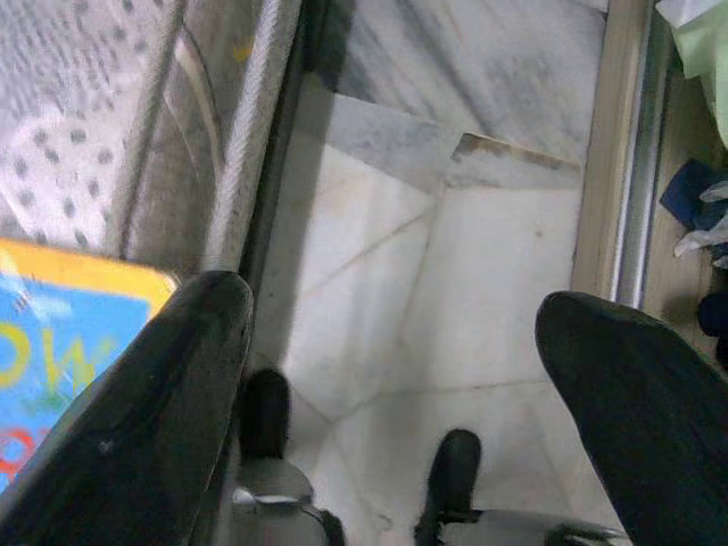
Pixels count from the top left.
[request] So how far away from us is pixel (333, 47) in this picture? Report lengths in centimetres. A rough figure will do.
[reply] 68
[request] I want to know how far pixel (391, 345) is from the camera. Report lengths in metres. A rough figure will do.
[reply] 0.67
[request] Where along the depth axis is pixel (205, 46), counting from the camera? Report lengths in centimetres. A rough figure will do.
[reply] 26
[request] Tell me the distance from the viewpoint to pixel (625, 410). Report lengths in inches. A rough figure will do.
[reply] 3
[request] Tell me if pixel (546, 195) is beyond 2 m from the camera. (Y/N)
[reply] N
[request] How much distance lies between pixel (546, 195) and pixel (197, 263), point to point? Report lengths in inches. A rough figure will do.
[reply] 23
